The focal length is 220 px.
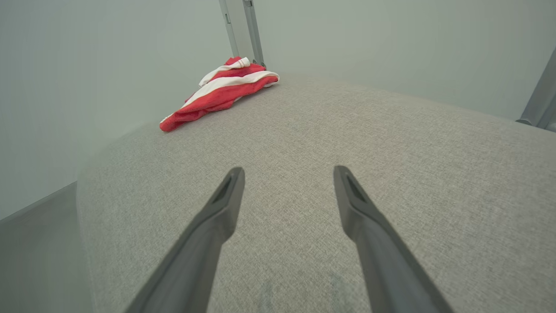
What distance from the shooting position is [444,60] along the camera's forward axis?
51.7 centimetres

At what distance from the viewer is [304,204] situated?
206mm

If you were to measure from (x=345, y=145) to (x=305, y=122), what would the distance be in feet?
0.259

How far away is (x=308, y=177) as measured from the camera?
0.230 meters

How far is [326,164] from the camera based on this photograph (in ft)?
0.785

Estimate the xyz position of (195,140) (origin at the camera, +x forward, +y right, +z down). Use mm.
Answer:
(339, -124, -24)

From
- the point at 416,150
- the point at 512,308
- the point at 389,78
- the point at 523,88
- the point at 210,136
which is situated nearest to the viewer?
the point at 512,308

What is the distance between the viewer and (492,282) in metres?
0.131

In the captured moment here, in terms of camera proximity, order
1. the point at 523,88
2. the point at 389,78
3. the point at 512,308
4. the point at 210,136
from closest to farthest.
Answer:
the point at 512,308
the point at 210,136
the point at 523,88
the point at 389,78

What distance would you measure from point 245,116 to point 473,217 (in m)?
0.316

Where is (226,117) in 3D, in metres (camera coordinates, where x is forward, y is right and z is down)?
(0.388, -0.089, -0.068)

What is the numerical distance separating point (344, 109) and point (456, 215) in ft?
0.667

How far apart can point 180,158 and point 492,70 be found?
647mm

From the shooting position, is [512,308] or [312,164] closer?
[512,308]

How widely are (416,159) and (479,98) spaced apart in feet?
1.525

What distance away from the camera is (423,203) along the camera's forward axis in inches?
7.20

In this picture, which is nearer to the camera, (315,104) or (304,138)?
(304,138)

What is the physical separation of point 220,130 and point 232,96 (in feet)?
0.342

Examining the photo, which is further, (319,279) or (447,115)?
(447,115)

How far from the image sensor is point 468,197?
178mm

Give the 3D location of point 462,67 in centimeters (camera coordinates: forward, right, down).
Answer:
(49.8, 42.8, -20.6)

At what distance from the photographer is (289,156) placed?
0.263m

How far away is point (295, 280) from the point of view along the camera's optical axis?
0.158m
